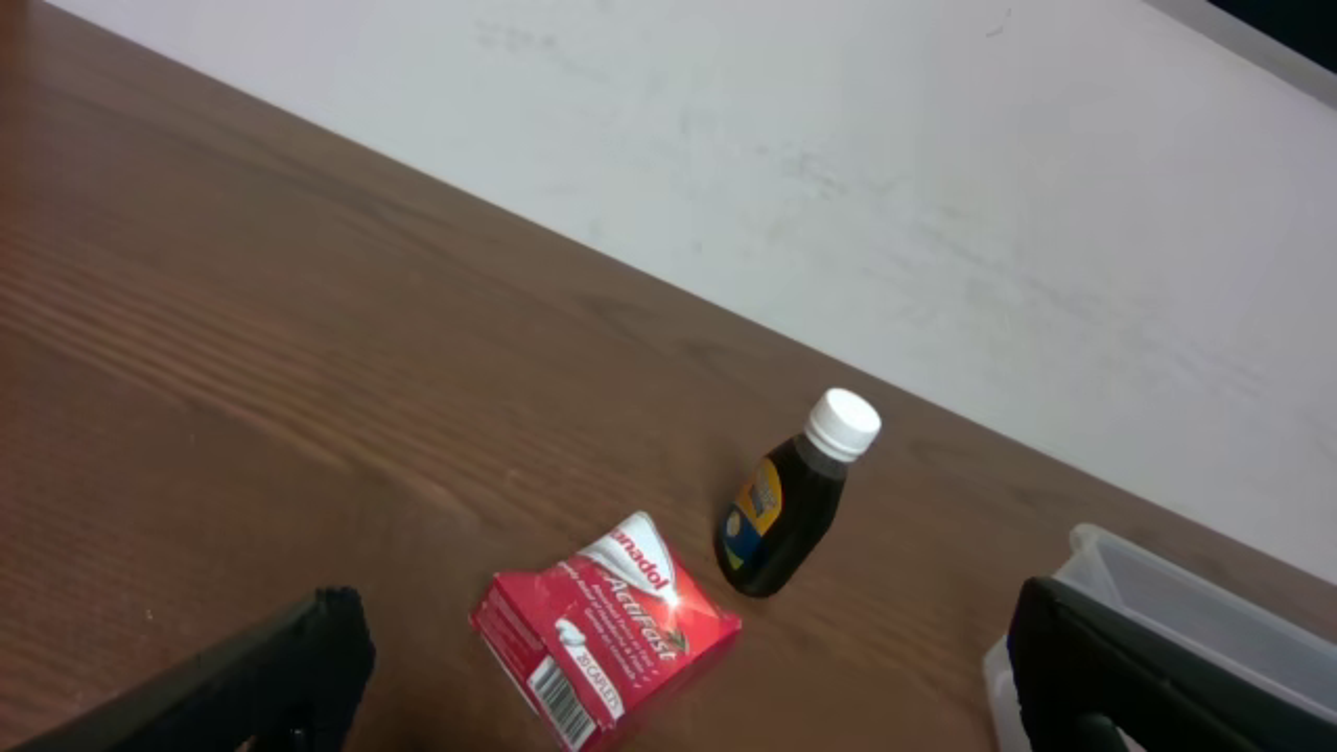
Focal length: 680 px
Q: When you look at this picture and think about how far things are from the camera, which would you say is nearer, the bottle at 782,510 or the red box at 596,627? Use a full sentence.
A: The nearer to the camera, of the bottle at 782,510 and the red box at 596,627, is the red box.
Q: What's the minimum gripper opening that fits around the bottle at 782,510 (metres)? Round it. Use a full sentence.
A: A gripper closing on the bottle at 782,510 needs an opening of about 0.04 metres.
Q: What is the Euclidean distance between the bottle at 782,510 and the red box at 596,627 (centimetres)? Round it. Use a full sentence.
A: The bottle at 782,510 and the red box at 596,627 are 11 centimetres apart.
